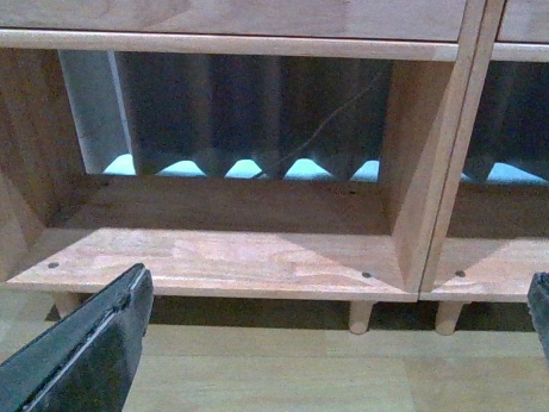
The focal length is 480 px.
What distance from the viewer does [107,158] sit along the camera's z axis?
92.8 cm

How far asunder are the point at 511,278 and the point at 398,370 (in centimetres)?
22.2

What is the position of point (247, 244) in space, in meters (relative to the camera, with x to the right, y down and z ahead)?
(-0.043, 0.061, 0.760)

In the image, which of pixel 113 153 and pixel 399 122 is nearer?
pixel 399 122

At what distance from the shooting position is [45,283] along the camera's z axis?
69.0 cm

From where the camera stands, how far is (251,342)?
0.782 m

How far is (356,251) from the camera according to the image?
0.744 m

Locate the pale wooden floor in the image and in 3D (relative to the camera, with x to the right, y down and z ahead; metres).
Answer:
(273, 394), at (-0.001, 0.274, 0.701)

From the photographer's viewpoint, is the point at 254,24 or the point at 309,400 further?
the point at 309,400

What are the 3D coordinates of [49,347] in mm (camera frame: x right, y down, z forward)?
(-35, 22, 76)

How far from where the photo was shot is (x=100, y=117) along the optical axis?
0.879 metres

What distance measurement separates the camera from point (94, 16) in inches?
18.00

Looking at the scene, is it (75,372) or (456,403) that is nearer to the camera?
(75,372)

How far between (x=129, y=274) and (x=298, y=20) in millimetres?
406

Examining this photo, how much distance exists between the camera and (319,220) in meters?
0.808

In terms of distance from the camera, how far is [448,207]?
583 millimetres

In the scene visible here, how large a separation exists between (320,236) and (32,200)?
0.450 meters

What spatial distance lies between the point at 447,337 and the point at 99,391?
0.790m
